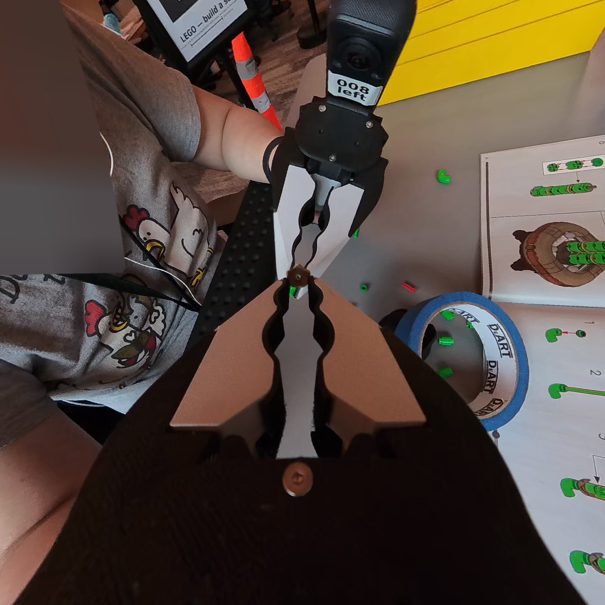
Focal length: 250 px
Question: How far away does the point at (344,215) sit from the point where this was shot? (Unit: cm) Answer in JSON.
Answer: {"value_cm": 20.3}

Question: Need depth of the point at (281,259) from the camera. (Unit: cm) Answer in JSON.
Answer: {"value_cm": 20.1}

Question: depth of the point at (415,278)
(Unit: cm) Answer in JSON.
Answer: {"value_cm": 27.2}

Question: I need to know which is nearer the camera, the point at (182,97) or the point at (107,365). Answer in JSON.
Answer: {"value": "point at (107,365)"}

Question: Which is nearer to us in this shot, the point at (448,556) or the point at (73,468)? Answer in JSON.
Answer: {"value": "point at (448,556)"}

